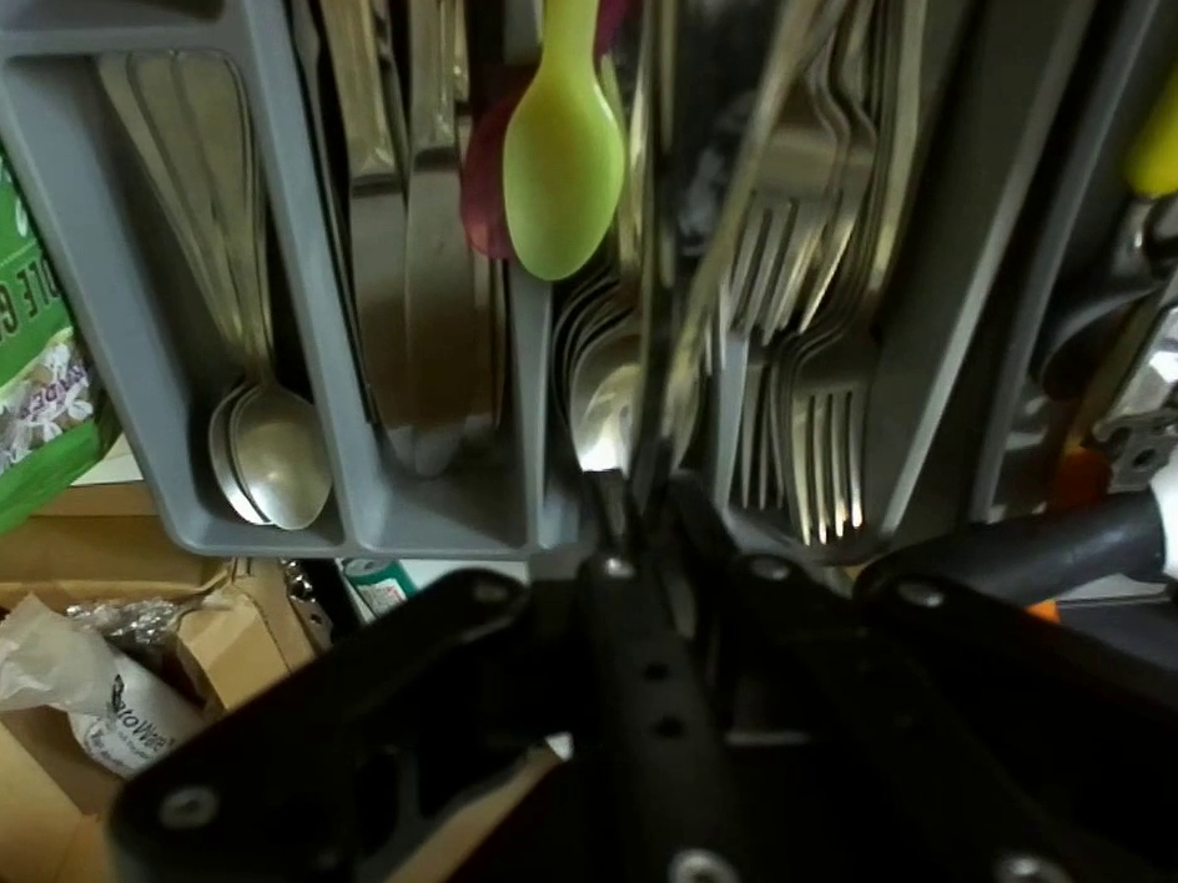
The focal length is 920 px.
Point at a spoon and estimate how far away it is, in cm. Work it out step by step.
Position in the image: (565, 139)
Opposite edges: (507, 132), (620, 132)
Size in the image = 620 − 507 = 113 px
True size ≈ 2.9 cm
Depth = focal length × true size ÷ size in the image = 920 × 2.9 ÷ 113 = 23.6 cm
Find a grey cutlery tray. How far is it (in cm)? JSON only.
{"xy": [493, 510], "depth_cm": 33.4}
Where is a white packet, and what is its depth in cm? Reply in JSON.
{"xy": [44, 662], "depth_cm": 35.5}
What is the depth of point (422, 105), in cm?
24.0
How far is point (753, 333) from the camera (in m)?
0.30
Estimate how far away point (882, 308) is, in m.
0.28
